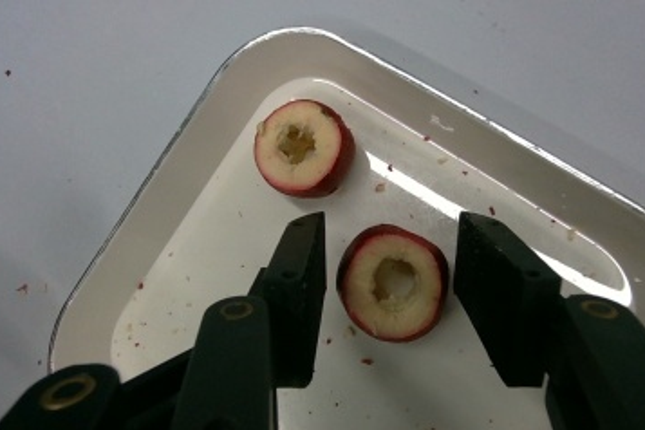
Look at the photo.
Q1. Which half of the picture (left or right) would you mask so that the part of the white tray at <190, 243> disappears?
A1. Left

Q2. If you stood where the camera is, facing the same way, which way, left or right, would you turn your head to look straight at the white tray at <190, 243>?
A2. Left

